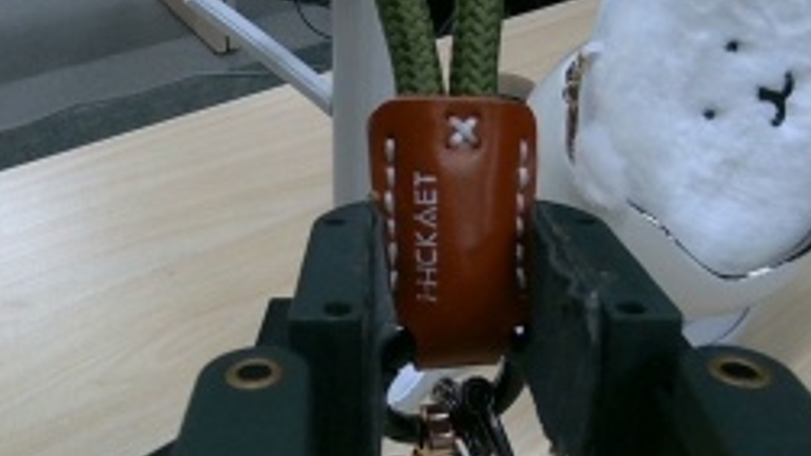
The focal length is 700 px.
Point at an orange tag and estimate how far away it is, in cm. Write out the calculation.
Location: (450, 143)
Edge pixels: (452, 98), (452, 363)
Size in pixels = 363 − 98 = 265 px
True size ≈ 3.5 cm
Distance from the camera = focal length × true size / size in pixels = 700 × 3.5 / 265 = 9.2 cm
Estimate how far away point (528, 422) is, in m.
0.285
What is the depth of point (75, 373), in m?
0.291
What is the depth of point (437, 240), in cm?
9.2
